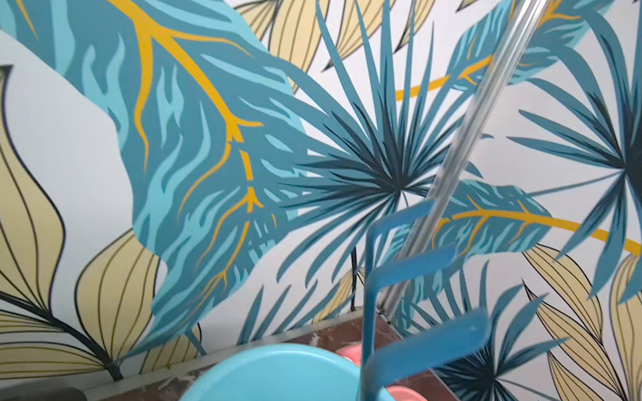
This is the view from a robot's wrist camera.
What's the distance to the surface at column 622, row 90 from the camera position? The surface at column 622, row 90 appears at a camera distance of 19.2 inches.
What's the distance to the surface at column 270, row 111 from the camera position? The surface at column 270, row 111 appears at a camera distance of 17.4 inches.
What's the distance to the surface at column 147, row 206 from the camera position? The surface at column 147, row 206 appears at a camera distance of 16.1 inches.
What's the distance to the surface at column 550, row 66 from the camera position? The surface at column 550, row 66 appears at a camera distance of 22.5 inches.
